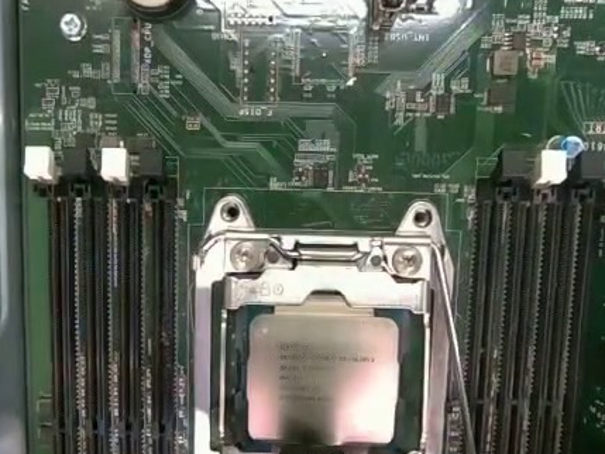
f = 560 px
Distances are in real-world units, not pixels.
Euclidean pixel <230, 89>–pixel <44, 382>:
10.6 centimetres.
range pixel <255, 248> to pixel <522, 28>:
10.0 centimetres.
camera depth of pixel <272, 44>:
16.5 centimetres.
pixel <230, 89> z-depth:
16.5 centimetres.
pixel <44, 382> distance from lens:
16.7 centimetres.
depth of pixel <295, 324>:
16.1 centimetres.
